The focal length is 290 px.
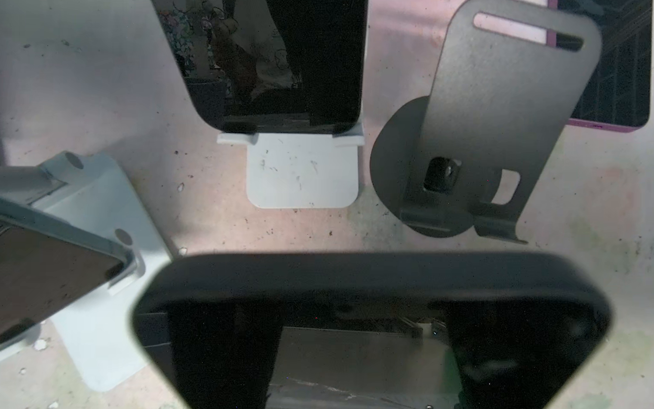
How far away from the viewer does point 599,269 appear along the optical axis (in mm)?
166

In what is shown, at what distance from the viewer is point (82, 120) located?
0.196 metres

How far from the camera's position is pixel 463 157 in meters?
0.125

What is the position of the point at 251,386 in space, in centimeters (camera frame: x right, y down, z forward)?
(-1.9, 4.4, 7.4)

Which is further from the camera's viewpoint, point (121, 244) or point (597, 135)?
point (597, 135)

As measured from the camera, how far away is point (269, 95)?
0.423ft

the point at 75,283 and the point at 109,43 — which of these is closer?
the point at 75,283

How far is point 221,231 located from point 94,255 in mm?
62

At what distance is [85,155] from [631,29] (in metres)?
0.360

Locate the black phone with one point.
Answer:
[372,276]

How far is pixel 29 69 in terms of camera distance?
0.663 feet

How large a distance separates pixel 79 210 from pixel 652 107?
0.372 m

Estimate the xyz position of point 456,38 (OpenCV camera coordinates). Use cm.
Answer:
(4.9, -5.7, 10.7)

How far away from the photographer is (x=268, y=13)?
0.108 metres

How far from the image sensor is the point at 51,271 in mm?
124

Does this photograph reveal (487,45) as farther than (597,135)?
No

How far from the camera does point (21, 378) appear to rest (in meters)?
0.174

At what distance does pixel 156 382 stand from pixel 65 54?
0.189 metres
